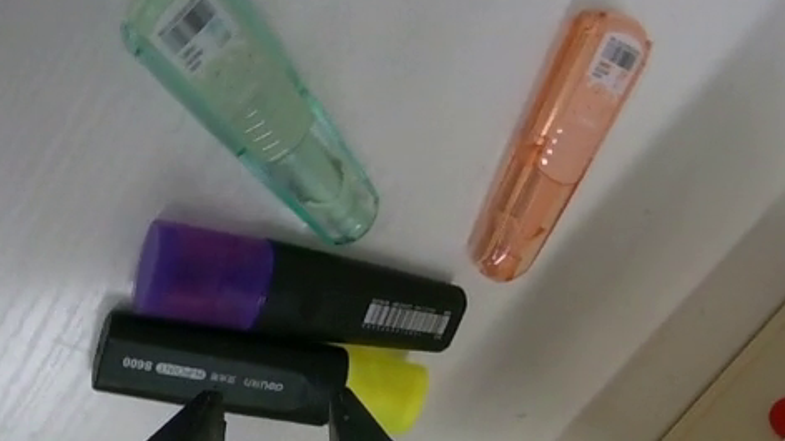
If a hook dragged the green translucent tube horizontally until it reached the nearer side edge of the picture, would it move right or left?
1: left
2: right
1
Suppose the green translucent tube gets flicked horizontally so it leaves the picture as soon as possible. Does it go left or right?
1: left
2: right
1
